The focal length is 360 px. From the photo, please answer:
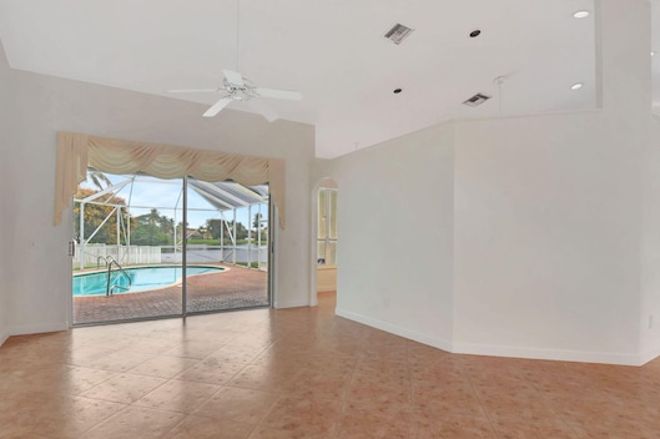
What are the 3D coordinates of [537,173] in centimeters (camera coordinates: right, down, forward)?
(206, -45, 375)

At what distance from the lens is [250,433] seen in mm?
2129

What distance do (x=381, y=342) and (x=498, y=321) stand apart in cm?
127

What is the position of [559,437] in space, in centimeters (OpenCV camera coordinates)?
(139, 133, 221)

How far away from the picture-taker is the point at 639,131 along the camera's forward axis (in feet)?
12.0

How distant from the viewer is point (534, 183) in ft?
12.3

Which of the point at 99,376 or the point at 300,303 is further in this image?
the point at 300,303

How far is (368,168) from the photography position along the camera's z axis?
5070 millimetres

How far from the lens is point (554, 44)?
485 cm

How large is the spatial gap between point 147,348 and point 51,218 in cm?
214

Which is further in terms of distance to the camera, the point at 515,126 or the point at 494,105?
the point at 494,105

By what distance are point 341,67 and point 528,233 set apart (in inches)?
120

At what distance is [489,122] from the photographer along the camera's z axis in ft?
12.7

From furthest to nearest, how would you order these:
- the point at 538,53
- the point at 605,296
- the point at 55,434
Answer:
the point at 538,53
the point at 605,296
the point at 55,434

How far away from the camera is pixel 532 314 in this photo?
370 centimetres

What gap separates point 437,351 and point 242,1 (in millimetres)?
4088

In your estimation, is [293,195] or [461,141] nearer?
[461,141]

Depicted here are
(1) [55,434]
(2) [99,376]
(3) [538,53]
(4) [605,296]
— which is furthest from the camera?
(3) [538,53]

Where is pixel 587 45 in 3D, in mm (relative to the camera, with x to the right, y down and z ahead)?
(3293, -2227, 4950)

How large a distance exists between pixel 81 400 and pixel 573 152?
479 cm

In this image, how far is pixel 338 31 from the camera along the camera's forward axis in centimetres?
416

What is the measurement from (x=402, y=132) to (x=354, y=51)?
3.18 m

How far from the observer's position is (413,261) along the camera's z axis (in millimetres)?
4327
